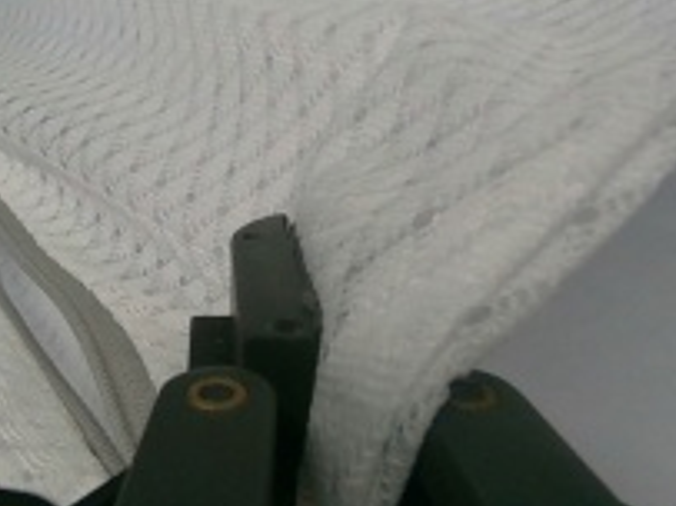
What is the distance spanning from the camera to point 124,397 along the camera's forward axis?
151mm

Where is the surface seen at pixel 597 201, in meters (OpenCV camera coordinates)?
(0.032, -0.007, 0.097)

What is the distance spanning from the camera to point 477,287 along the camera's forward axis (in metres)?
0.088

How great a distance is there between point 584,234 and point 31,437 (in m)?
0.133

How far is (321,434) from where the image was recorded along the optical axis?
0.084 metres

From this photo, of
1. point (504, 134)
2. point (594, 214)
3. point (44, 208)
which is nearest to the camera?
point (594, 214)

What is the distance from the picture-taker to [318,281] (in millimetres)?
96

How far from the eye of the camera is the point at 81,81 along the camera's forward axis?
0.647 ft

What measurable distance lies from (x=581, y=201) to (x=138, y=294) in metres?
0.101

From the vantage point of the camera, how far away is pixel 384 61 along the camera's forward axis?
157 millimetres

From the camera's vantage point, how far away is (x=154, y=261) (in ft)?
0.540

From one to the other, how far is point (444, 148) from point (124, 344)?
3.17 inches

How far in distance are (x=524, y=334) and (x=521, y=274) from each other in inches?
1.62

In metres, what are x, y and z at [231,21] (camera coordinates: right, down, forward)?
(-0.027, -0.059, 0.180)

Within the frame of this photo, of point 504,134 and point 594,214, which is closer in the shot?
point 594,214

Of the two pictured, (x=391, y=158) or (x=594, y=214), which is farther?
(x=391, y=158)

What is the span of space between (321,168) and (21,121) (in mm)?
93

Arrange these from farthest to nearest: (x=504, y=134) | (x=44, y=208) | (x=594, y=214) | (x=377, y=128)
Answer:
1. (x=44, y=208)
2. (x=377, y=128)
3. (x=504, y=134)
4. (x=594, y=214)

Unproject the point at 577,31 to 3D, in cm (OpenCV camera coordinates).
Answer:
(4.2, -3.9, 13.4)

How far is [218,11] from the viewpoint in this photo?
18.3 centimetres

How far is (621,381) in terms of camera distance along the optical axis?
0.130m

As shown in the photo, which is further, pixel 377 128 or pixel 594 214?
pixel 377 128

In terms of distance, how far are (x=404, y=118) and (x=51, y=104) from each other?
106mm
